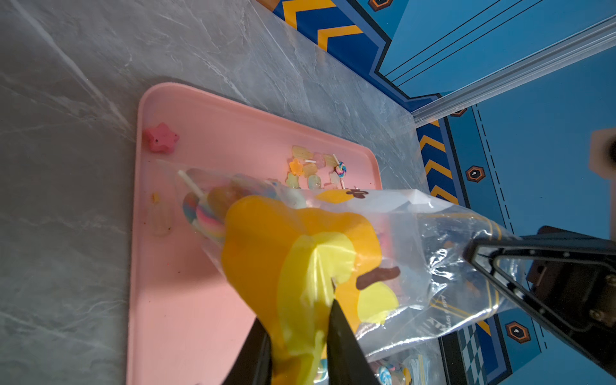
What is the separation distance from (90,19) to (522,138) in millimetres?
836

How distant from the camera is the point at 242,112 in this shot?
0.801ft

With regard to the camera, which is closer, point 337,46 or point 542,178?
point 337,46

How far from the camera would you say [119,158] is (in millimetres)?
166

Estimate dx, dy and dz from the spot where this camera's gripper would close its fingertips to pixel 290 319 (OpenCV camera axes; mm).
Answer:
(-4, -10, -24)

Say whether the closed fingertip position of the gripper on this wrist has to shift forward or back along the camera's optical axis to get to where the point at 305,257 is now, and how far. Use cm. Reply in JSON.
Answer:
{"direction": "back", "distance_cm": 2.0}

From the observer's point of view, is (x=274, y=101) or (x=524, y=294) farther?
(x=274, y=101)

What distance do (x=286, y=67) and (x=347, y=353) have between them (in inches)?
13.40

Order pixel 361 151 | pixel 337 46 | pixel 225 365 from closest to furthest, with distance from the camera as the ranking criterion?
pixel 225 365, pixel 361 151, pixel 337 46

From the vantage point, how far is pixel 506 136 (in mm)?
581

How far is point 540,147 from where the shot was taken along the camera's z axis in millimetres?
533

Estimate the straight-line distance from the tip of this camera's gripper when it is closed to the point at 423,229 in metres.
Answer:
0.10

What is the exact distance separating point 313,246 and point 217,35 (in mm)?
277

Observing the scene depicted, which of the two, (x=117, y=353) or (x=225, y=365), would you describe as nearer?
(x=117, y=353)

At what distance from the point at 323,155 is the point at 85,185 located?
0.26 metres

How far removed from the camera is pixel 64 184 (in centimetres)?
14.4

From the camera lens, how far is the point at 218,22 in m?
0.26

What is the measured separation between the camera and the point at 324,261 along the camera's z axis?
8.0 cm

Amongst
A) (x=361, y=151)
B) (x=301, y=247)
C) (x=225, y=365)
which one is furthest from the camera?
(x=361, y=151)

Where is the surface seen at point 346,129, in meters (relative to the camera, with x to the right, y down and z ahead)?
(0.085, -0.105, 0.403)

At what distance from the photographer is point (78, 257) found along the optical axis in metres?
0.14

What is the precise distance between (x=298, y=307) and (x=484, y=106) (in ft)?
2.64

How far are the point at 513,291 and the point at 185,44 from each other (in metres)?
0.34

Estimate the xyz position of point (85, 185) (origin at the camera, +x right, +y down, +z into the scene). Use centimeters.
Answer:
(-15.1, -0.3, 15.1)

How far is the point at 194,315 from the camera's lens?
174 millimetres

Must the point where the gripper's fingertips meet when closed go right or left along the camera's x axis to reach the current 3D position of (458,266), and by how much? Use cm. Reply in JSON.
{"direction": "right", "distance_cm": 10.9}

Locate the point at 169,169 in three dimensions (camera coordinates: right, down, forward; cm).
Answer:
(-11.3, -1.6, 18.5)
